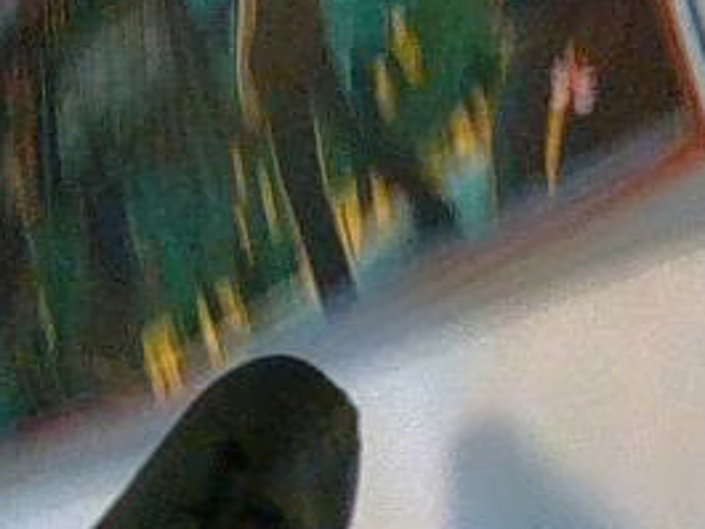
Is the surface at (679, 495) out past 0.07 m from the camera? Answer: Yes
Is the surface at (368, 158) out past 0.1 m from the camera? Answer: Yes
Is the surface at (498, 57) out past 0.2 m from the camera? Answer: No
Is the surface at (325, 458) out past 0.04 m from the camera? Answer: Yes
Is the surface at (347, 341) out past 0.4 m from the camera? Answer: No
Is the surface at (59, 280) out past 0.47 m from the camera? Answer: No
